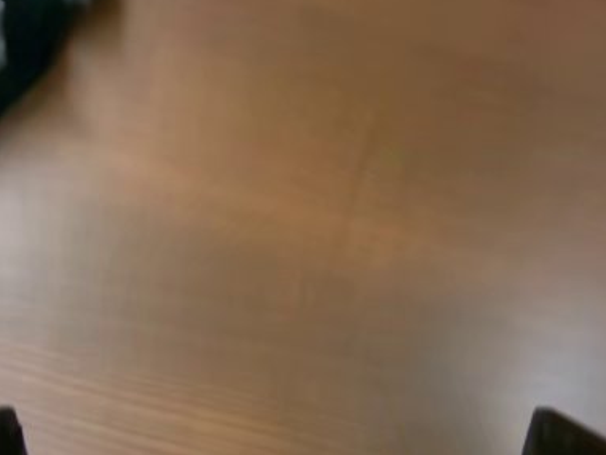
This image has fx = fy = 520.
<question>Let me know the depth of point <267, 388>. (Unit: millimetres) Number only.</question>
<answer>337</answer>
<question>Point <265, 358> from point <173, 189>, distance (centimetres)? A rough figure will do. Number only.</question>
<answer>13</answer>
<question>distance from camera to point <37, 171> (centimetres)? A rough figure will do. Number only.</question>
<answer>32</answer>
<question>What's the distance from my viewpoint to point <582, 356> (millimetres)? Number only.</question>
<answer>390</answer>
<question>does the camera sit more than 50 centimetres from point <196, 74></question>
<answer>No.</answer>
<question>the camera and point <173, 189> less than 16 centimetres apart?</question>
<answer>No.</answer>
